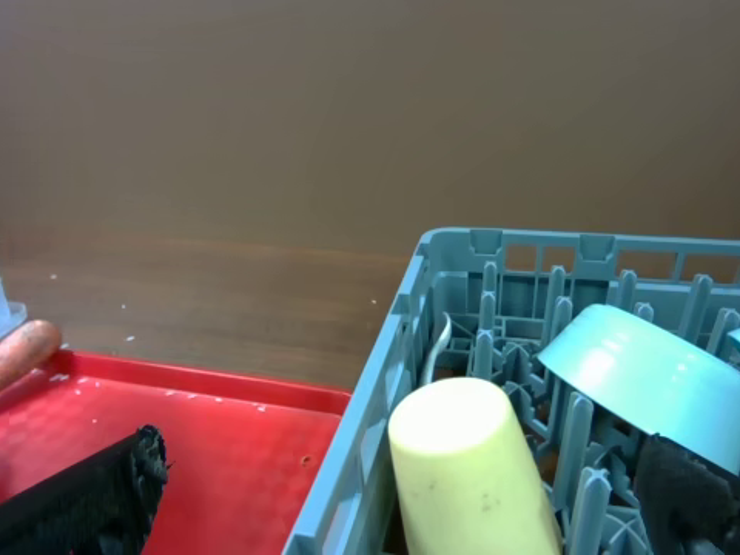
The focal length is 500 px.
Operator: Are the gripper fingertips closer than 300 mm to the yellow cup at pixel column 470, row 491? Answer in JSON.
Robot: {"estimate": true}
